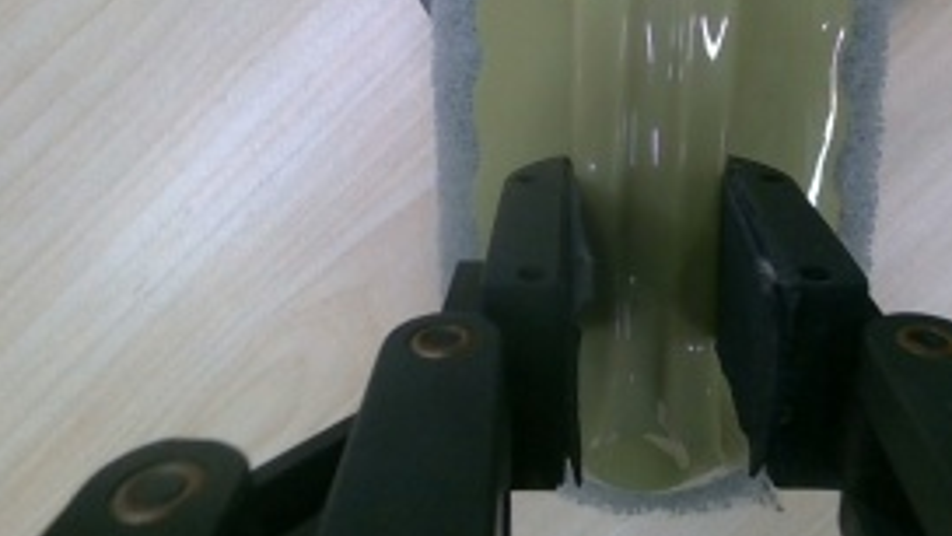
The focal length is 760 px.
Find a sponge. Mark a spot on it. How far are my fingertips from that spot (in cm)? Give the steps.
Where the fingertips would meet: at (635, 222), depth ≈ 11.4 cm
Sponge: at (670, 460), depth ≈ 10.7 cm
Forward = object depth - fingertip depth = 10.7 - 11.4 = -0.7 cm
Right of the fingertips ≈ 0.4 cm
Down from the fingertips ≈ 3.3 cm
Straight-line distance = sqrt(forward^2 + right^2 + down^2) = sqrt((-0.7)^2 + 0.4^2 + 3.3^2) = 3.4 cm
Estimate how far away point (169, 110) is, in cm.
22.0
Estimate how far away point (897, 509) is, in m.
0.071
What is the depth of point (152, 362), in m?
0.232
